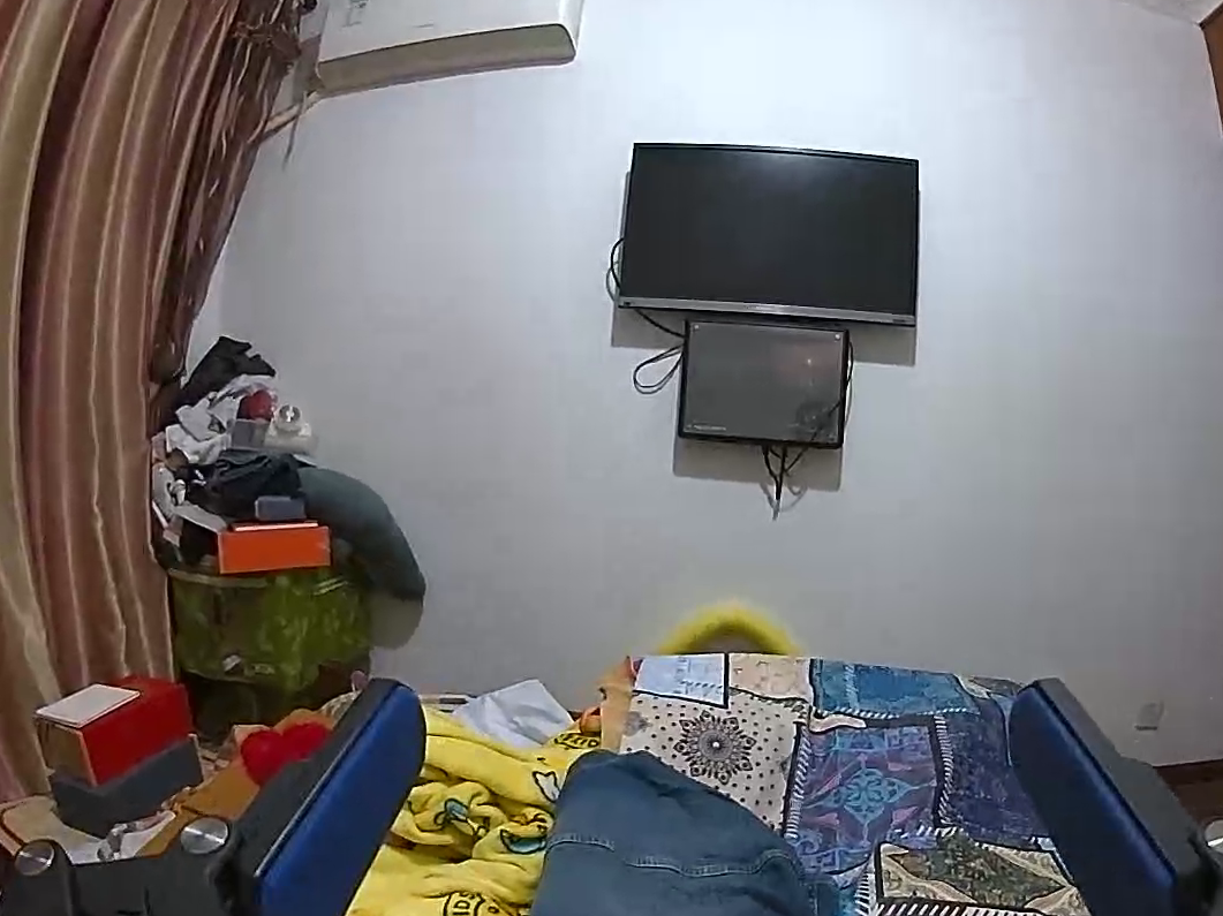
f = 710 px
Point to the yellow fleece garment.
Answer: <439, 896>
What's the range from the camera to the dark television at <770, 234>? Report lengths in cm. Use a full sentence.
Answer: From the look of it, the dark television at <770, 234> is 169.8 centimetres from the camera.
How far from the camera would you say the smaller screen is? Report lengths in cm. Use a full sentence.
Answer: From where the picture was taken, the smaller screen is about 171.6 centimetres away.
